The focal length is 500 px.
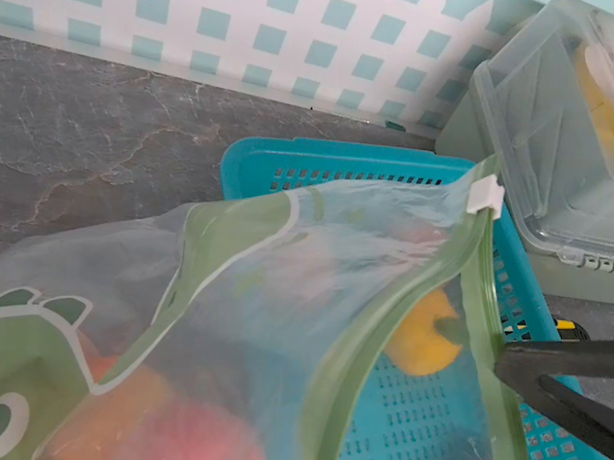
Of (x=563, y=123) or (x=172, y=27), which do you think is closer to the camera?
(x=563, y=123)

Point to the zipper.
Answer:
[484, 195]

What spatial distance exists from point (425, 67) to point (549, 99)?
18.3cm

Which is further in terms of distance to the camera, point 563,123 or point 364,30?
point 364,30

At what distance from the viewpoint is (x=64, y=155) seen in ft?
1.421

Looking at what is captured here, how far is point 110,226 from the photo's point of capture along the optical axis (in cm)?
39.6

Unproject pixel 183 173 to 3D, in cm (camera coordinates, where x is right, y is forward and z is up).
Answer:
(-11.3, 47.0, 4.8)

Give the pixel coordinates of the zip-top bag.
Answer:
(141, 304)

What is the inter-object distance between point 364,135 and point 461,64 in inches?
5.81

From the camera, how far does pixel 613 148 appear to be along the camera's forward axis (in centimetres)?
40.8

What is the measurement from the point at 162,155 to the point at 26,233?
0.133 meters

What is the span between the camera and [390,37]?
1.872 ft

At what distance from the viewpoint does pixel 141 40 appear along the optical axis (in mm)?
534

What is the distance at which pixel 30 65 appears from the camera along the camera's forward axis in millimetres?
464

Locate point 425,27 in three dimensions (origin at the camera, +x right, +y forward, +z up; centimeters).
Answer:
(13.4, 56.7, 21.0)

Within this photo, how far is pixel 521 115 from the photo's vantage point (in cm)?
48.3

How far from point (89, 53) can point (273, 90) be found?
20.0 centimetres

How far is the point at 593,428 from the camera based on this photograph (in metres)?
0.161

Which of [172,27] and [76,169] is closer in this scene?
[76,169]
